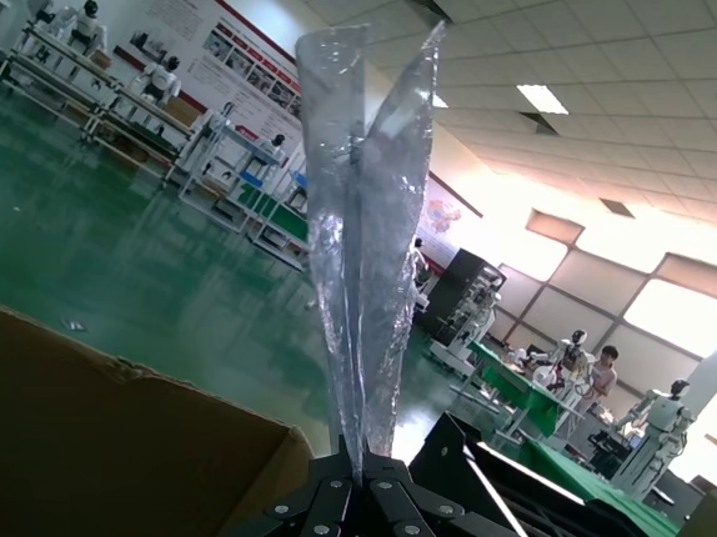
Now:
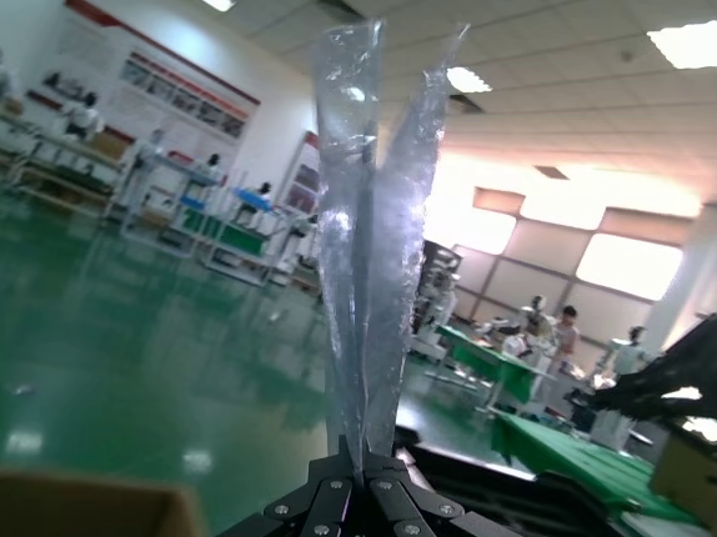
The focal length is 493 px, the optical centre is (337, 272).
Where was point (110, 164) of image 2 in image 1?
[180, 128]
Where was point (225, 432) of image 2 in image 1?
[252, 404]
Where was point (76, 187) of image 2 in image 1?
[145, 146]
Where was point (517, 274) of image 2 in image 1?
[561, 304]
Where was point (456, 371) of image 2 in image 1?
[481, 390]
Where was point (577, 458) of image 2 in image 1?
[604, 499]
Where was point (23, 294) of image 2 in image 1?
[85, 237]
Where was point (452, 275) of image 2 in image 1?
[495, 294]
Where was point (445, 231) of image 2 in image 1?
[493, 249]
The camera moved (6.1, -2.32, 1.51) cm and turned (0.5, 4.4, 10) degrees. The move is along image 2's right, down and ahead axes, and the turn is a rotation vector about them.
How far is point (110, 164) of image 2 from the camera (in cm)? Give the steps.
Match in image 1: (180, 128)
Lens distortion: small
Without the rotation = (180, 128) rotated by (-0.5, -4.4, -10) degrees = (115, 162)
Parallax in x = 115 − 110 = 5 px, too small to triangulate
Estimated depth ≈ 585.3 cm
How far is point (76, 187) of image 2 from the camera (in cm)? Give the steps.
Match in image 1: (145, 146)
Lens distortion: small
Without the rotation = (145, 146) rotated by (-0.5, -4.4, -10) degrees = (81, 186)
Parallax in x = 81 − 76 = 5 px, too small to triangulate
Estimated depth ≈ 583.2 cm
